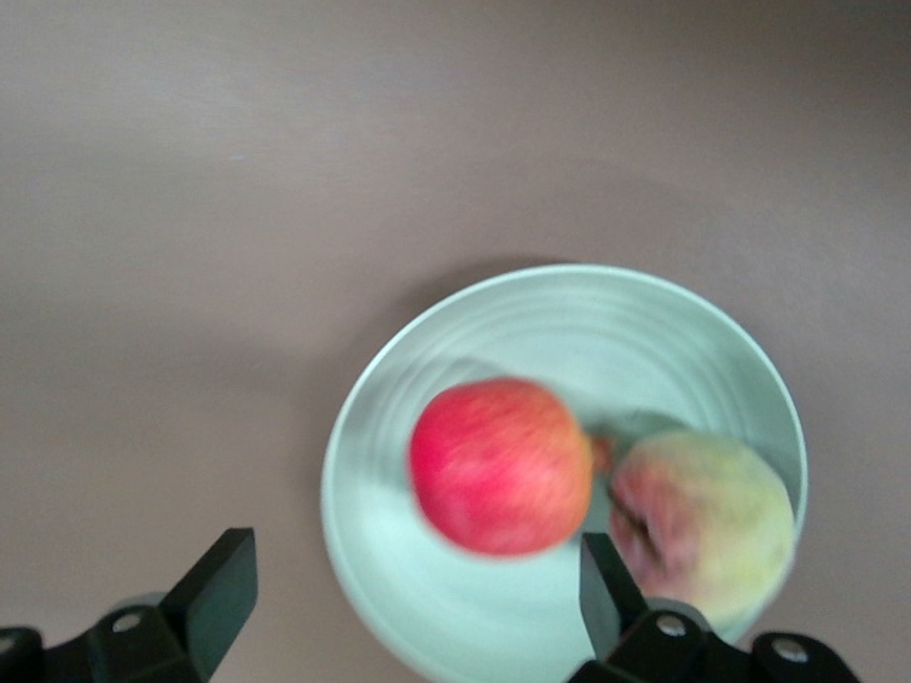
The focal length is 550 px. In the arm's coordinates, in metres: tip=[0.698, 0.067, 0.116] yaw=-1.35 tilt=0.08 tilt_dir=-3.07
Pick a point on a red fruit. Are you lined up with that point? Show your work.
Red fruit: at (501, 458)
Spot straight below the gripper: (431, 476)
Gap right in the image: about 0.026 m
Gap up in the image: about 0.008 m
Image right, in the arm's axes = (cos(yaw), sin(yaw)) = (cos(-1.35), sin(-1.35)) = (0.219, -0.976)
Image up, in the arm's axes = (-sin(yaw), cos(yaw)) = (0.976, 0.219)
Move = gap right * image right + gap up * image up = 0.026 * (0.219, -0.976) + 0.008 * (0.976, 0.219) = (0.014, -0.024) m
Goal = tip + move = (0.698, 0.067) + (0.014, -0.024) = (0.712, 0.043) m
Length of the move = sqrt(0.014^2 + (-0.024)^2) = 0.028 m
Lined up (within 0.02 m)? 0.028 >= 0.02, so no
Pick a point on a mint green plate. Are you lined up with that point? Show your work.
Mint green plate: at (641, 355)
Spot straight below the gripper: (431, 476)
Gap right in the image: about 0.097 m
Gap up in the image: about 0.034 m
Image right, in the arm's axes = (cos(yaw), sin(yaw)) = (cos(-1.35), sin(-1.35)) = (0.219, -0.976)
Image up, in the arm's axes = (-sin(yaw), cos(yaw)) = (0.976, 0.219)
Move = gap right * image right + gap up * image up = 0.097 * (0.219, -0.976) + 0.034 * (0.976, 0.219) = (0.054, -0.087) m
Goal = tip + move = (0.698, 0.067) + (0.054, -0.087) = (0.752, -0.020) m
Length of the move = sqrt(0.054^2 + (-0.087)^2) = 0.102 m
Lined up (within 0.02 m)? 0.102 >= 0.02, so no
